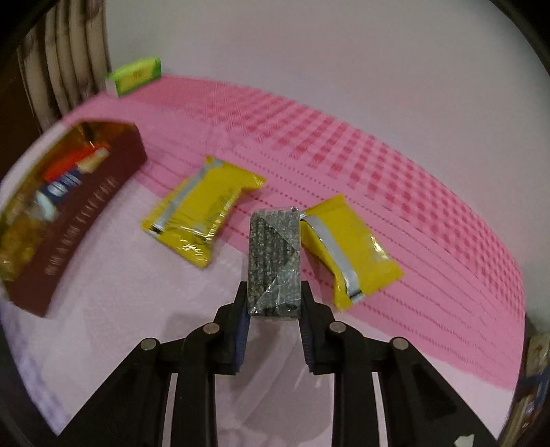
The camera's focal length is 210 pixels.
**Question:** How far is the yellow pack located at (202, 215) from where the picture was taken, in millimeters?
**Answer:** Approx. 166 millimeters.

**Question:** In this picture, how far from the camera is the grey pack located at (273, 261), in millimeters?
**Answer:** Approx. 109 millimeters.

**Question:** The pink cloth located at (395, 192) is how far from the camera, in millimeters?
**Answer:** Approx. 239 millimeters.

